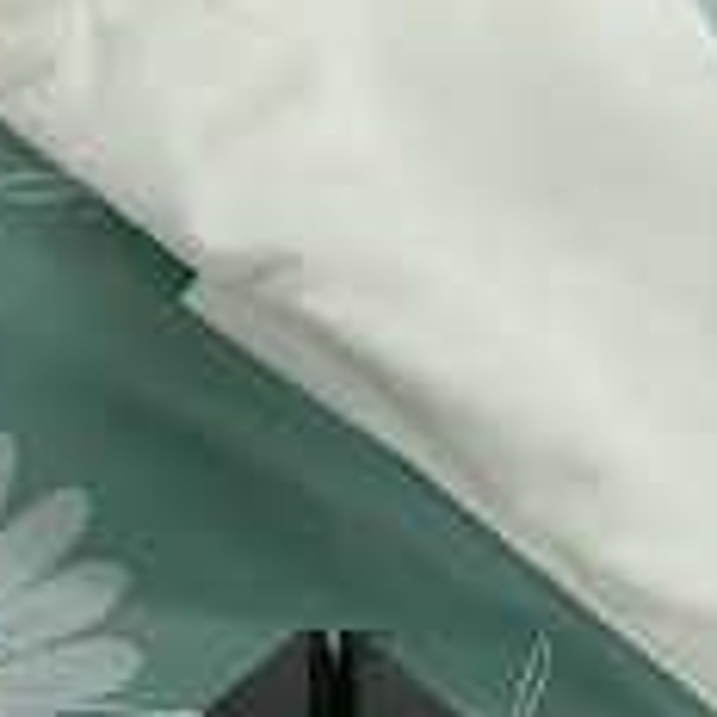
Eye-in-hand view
Input: Please tell me the depth of the spot at pixel x=330, y=3 as seen from the camera. Reply in plain English.
Output: The spot at pixel x=330, y=3 is at a depth of 15.1 in.
Input: Guess how far the spot at pixel x=213, y=250 is from the lens. Reply in plain English.
Output: Relative to the camera, the spot at pixel x=213, y=250 sits at a depth of 13.6 in.
Input: Give the depth of the spot at pixel x=404, y=71 relative to the camera. Reply in plain English.
Output: Judging by eye, the spot at pixel x=404, y=71 is 15.4 in from the camera.
